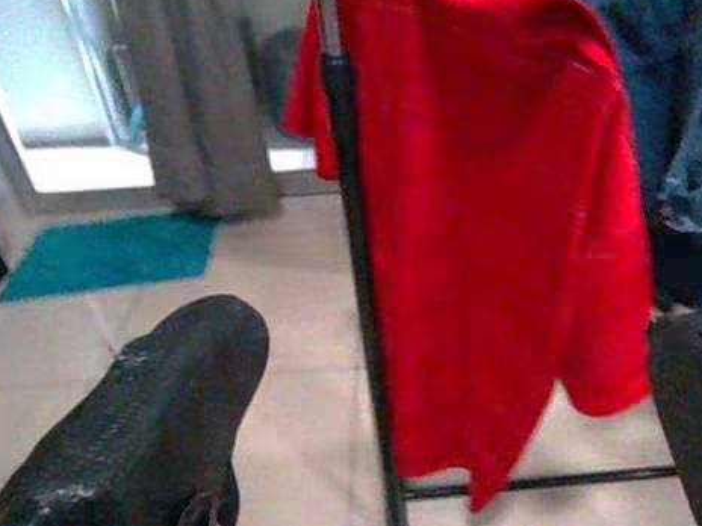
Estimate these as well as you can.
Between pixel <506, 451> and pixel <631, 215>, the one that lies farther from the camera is pixel <506, 451>.
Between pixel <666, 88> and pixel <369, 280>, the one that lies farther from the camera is pixel <369, 280>.
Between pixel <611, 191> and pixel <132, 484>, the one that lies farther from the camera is pixel <611, 191>.
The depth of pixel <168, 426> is 6.8cm.
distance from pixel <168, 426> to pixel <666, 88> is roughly 53.2cm
